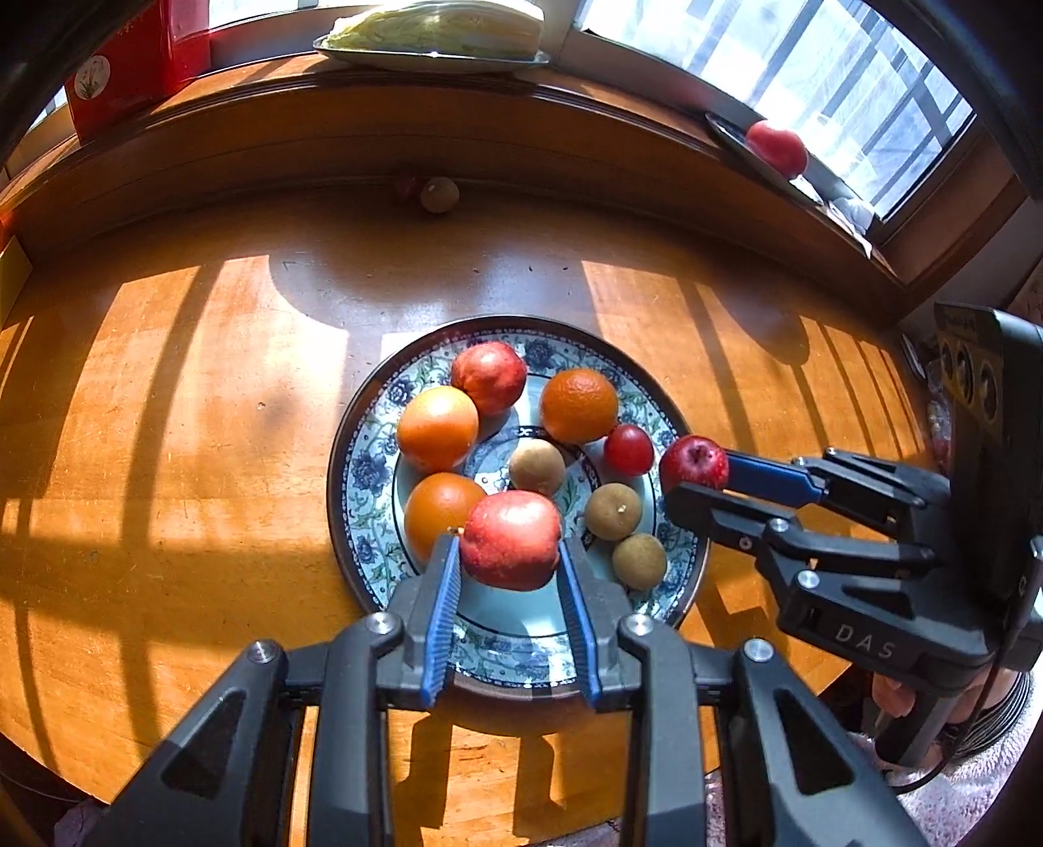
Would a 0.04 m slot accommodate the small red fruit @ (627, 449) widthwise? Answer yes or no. yes
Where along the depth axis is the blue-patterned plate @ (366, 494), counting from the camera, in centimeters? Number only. 15.4
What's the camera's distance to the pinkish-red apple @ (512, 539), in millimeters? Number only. 108
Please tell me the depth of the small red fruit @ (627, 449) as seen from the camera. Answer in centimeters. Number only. 17.7
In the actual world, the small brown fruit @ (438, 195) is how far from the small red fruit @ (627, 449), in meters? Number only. 0.207
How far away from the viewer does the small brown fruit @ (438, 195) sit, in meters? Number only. 0.231
